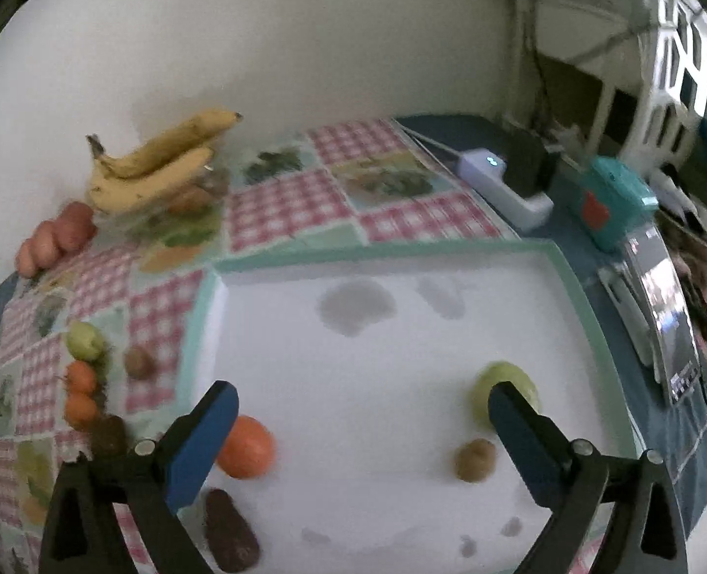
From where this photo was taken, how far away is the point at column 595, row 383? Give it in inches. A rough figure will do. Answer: 7 in
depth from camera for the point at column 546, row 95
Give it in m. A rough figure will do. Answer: 0.42 m
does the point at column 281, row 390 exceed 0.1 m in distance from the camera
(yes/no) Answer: yes
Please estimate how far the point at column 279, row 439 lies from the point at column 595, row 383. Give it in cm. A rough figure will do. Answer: 23 cm
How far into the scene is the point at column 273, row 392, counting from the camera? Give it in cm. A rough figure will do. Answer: 19 cm
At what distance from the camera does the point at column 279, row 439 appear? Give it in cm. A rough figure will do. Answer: 17 cm
